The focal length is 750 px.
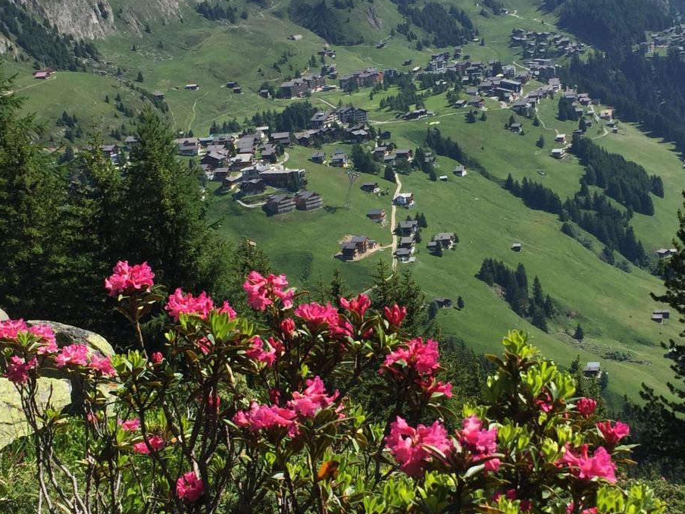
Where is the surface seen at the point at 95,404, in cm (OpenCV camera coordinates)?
(-147, 89, 446)

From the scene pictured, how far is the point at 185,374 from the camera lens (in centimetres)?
445

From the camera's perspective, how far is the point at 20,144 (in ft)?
131

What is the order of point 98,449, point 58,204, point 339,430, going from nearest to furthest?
point 339,430 < point 98,449 < point 58,204

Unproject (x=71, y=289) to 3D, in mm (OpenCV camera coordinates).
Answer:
(-13917, 1762, 38602)

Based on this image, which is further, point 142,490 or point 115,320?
point 115,320

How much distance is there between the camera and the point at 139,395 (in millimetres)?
4194

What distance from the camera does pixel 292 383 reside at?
4.06 metres

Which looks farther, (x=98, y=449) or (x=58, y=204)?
(x=58, y=204)

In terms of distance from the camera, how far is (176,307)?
3.96m

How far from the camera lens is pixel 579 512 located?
3.07m

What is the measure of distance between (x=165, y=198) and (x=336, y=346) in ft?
104

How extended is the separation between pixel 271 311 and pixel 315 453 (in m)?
1.03

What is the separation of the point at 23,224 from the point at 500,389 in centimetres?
3964

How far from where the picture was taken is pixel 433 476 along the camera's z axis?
3070 mm

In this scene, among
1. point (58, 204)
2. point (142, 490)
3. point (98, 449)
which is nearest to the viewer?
point (98, 449)

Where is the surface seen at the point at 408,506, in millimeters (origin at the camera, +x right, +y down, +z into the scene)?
(284, 1071, 3174)

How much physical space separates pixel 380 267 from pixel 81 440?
19.5m

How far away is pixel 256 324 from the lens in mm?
4031

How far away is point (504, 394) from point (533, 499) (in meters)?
0.66

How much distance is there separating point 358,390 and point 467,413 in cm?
222

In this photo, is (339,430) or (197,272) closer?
(339,430)

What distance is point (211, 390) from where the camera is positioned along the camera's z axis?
3927 mm
